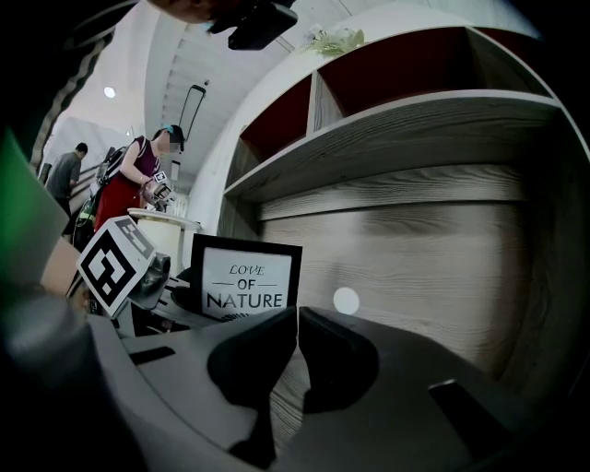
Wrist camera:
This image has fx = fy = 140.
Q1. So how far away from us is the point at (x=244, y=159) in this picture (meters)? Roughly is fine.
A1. 0.41 m

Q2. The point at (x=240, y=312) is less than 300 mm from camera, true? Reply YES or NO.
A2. YES

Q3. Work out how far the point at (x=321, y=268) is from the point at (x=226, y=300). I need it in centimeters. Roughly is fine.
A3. 18 cm

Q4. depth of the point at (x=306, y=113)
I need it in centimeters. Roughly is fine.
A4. 30 cm

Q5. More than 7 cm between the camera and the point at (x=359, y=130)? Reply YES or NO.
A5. YES

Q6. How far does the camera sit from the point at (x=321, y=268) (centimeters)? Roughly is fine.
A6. 28 cm

